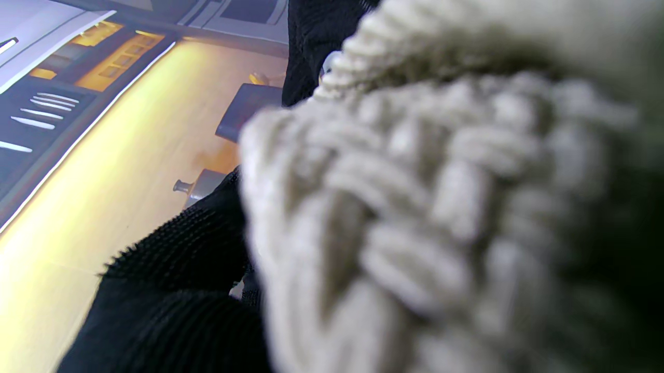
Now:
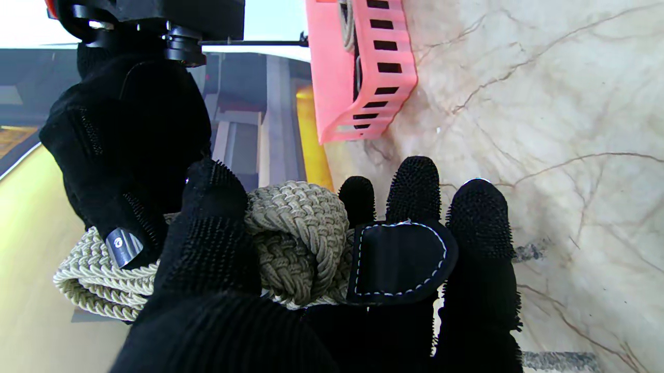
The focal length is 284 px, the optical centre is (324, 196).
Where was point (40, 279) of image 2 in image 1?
[160, 176]
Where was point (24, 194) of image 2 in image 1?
[151, 98]
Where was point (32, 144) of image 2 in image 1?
[160, 51]
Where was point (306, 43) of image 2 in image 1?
out of view
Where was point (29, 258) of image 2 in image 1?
[152, 156]
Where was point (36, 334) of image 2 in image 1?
[154, 220]
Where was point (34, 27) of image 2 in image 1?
out of view
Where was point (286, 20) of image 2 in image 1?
out of view
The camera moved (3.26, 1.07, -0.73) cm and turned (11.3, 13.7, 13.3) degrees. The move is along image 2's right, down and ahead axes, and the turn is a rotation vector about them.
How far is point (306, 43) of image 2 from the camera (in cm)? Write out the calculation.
Same point in image 1: out of view, so can't triangulate
Estimated depth ≈ 96.9 cm
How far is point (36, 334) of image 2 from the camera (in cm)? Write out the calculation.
Same point in image 1: (154, 220)
Lens distortion: too large to triangulate
Estimated depth ≈ 35.1 cm
